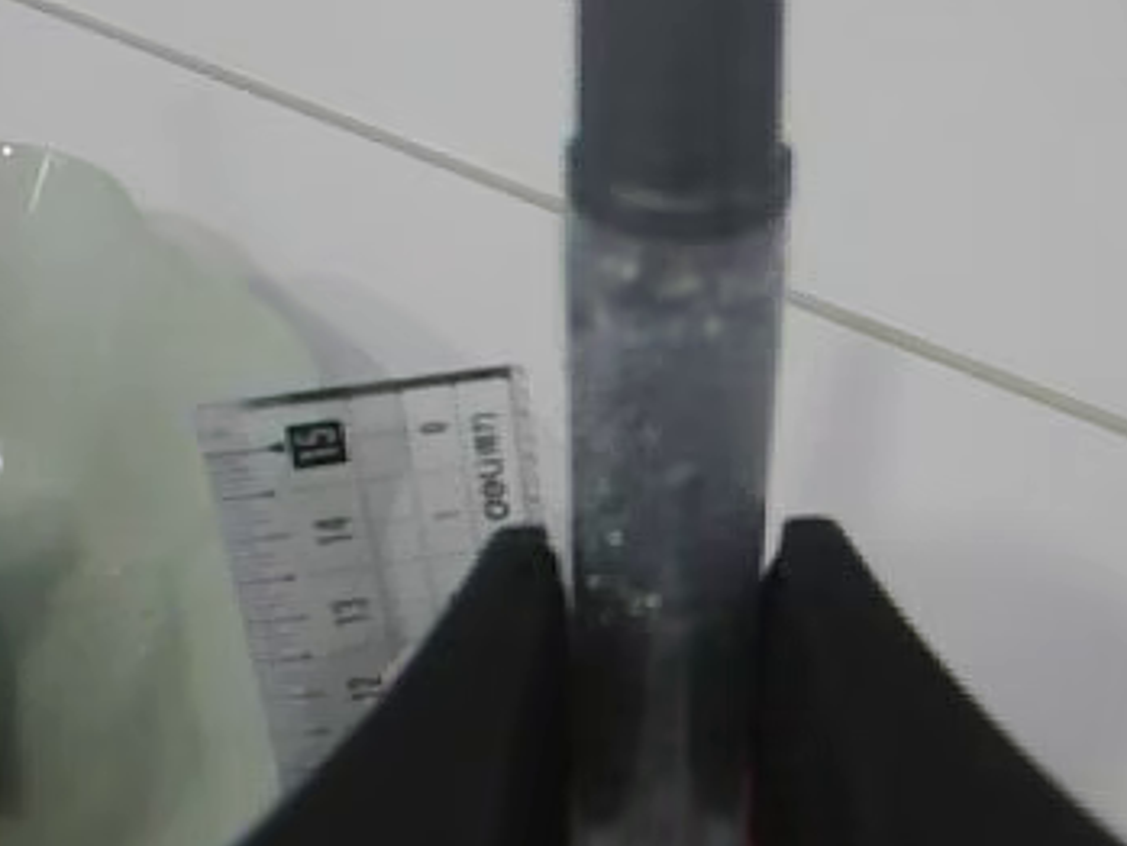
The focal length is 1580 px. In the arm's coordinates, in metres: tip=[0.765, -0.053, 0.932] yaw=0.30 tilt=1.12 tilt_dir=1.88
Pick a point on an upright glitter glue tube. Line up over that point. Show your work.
Upright glitter glue tube: pixel (679, 72)
Where the gripper would land: (653, 570)
Gap right in the picture ≈ 0.002 m
Gap up in the picture ≈ 0.007 m
Picture right, in the arm's axes = (cos(yaw), sin(yaw)) = (cos(0.30), sin(0.30)) = (0.955, 0.296)
Picture up, in the arm's axes = (-sin(yaw), cos(yaw)) = (-0.296, 0.955)
Move = gap right × picture right + gap up × picture up = 0.002 × (0.955, 0.296) + 0.007 × (-0.296, 0.955) = (0.000, 0.007) m
Target = tip + move = (0.765, -0.053) + (0.000, 0.007) = (0.765, -0.046) m
Length of the move = √(0.000² + 0.007²) = 0.007 m
Already lined up (within 0.02 m)? 0.007 < 0.02, so yes
